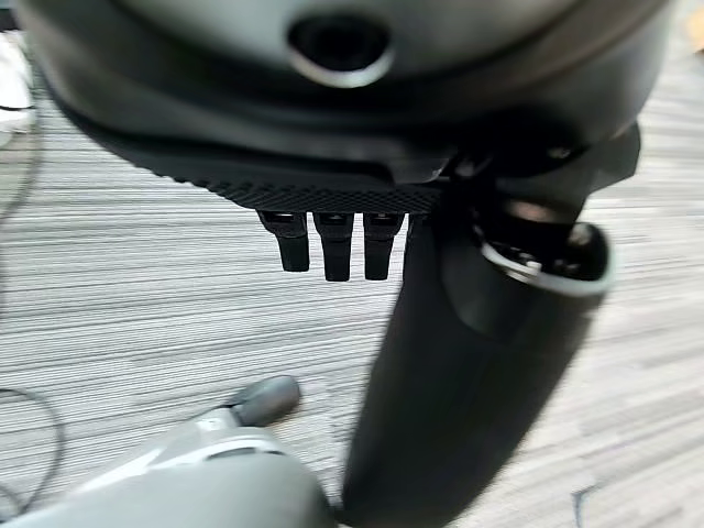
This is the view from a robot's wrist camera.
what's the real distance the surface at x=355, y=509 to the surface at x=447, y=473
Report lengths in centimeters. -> Approx. 3.4 cm
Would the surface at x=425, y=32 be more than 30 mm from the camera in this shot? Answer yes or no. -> Yes
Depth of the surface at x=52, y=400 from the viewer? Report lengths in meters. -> Approx. 0.520 m
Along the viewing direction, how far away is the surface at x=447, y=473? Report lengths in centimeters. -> Approx. 7.8 cm
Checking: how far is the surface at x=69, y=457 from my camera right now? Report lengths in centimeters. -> Approx. 51.2 cm
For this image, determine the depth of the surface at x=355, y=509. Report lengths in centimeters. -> Approx. 9.5 cm
